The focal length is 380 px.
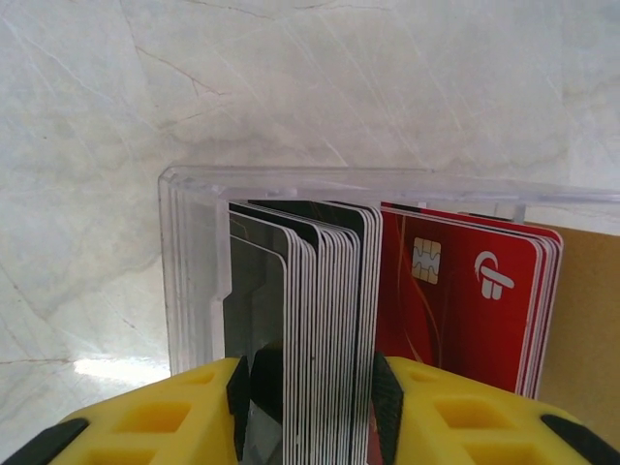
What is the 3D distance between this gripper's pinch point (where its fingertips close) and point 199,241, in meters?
0.06

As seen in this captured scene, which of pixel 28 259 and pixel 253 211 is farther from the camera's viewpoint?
pixel 28 259

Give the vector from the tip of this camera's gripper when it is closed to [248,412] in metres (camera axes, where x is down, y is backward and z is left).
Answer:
(0.010, -0.003, 0.016)

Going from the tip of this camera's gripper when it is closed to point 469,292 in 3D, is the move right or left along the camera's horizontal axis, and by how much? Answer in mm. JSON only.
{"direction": "right", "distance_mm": 36}

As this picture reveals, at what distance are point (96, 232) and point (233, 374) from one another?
0.232ft

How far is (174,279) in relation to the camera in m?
0.13

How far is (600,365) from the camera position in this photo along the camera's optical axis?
8.2cm

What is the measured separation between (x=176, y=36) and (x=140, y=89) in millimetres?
19

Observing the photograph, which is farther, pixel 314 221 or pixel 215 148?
pixel 215 148

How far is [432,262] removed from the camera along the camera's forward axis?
0.10 metres

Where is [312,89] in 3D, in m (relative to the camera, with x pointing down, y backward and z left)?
(-0.047, -0.125, -0.002)

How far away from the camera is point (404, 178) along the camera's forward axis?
13.8 centimetres

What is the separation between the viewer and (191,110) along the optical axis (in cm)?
11.8

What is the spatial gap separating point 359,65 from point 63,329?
13.1 cm

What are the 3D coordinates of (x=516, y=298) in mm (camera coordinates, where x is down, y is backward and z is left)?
(13, -78, -43)

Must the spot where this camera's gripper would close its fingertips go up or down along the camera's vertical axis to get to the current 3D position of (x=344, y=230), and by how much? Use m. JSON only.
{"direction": "up", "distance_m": 0.036}

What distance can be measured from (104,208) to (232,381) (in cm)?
7.3

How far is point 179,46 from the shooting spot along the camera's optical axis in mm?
113

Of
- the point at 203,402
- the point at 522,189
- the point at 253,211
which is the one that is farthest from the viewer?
the point at 522,189

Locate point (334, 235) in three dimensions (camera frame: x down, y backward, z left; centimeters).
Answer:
(0.0, -7.6, -0.6)

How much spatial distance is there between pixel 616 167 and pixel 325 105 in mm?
131

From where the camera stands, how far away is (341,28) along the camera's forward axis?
123 millimetres

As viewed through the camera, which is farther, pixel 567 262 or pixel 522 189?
pixel 522 189

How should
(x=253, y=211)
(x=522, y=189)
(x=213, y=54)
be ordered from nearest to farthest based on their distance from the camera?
1. (x=253, y=211)
2. (x=213, y=54)
3. (x=522, y=189)

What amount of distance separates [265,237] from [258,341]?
0.03 meters

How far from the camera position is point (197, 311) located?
13.1 cm

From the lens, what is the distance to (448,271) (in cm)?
9.1
